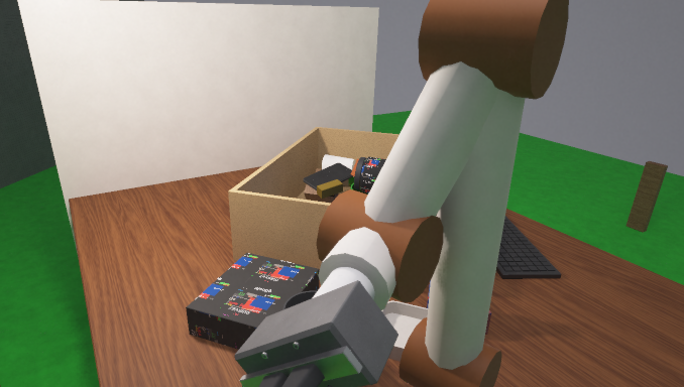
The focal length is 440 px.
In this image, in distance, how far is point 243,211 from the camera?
36.95 inches

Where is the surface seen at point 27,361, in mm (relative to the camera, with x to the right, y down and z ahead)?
(-1313, 702, 1799)

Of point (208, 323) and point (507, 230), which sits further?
point (507, 230)

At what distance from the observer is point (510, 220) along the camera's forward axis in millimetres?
1238

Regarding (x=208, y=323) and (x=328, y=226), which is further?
(x=208, y=323)

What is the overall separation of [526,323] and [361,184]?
447 millimetres

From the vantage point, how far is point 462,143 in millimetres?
371

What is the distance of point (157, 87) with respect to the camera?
1.311 metres

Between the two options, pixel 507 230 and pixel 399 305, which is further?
pixel 507 230

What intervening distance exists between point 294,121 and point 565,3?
1.308 m

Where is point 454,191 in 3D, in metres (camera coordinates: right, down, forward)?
(0.104, -0.001, 0.411)

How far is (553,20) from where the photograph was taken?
33.7 cm

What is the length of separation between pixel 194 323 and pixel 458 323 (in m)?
0.479

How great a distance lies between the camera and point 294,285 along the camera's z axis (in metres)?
0.811

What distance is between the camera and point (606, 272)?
1001 mm

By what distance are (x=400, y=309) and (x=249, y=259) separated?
31.5 cm

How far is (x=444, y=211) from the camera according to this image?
1.403ft
